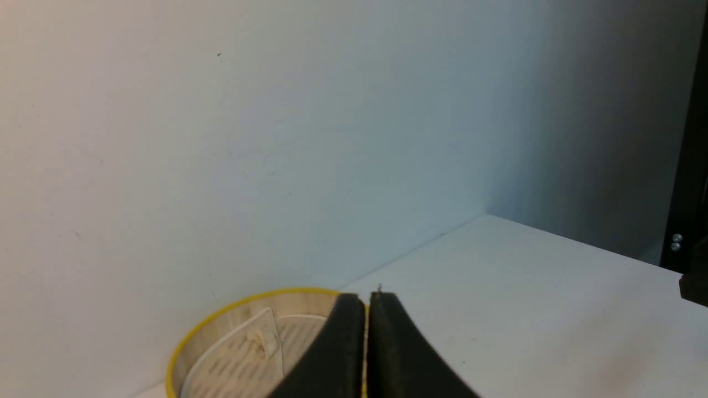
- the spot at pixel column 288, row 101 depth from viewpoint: 64 cm.
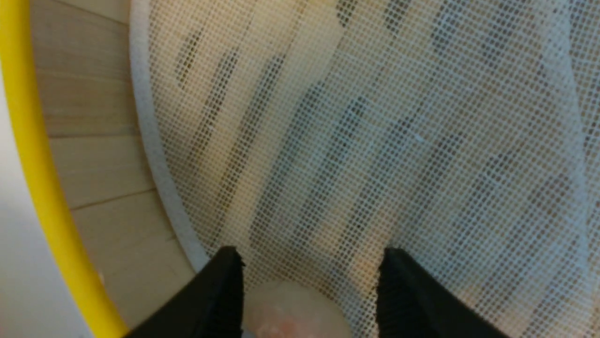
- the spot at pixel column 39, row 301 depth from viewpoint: 18 cm.
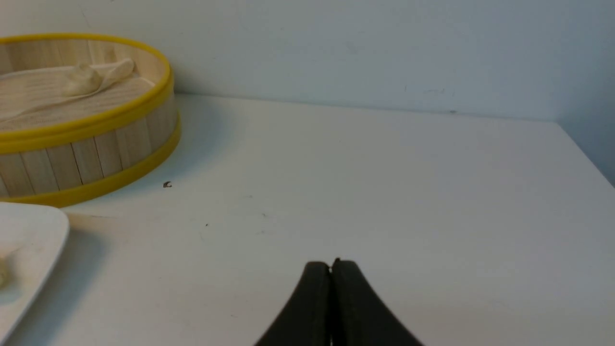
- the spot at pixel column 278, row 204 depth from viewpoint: 37 cm.
